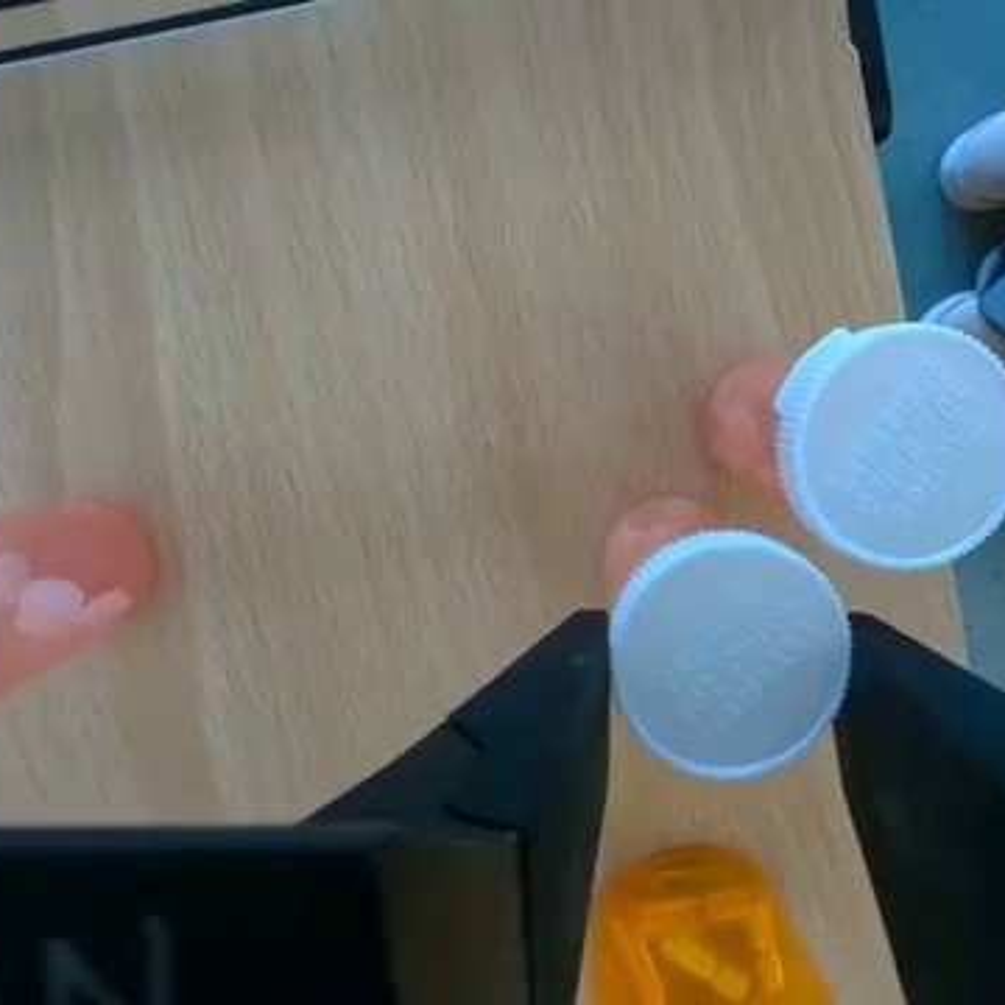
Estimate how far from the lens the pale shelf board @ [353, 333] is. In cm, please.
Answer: The pale shelf board @ [353, 333] has a depth from the camera of 14.5 cm.
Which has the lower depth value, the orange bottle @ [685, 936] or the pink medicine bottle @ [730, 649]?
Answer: Of the two, the orange bottle @ [685, 936] and the pink medicine bottle @ [730, 649], the one nearest the camera is the pink medicine bottle.
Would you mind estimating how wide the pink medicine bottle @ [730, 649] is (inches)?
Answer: The real-world width of the pink medicine bottle @ [730, 649] is close to 1.0 in.
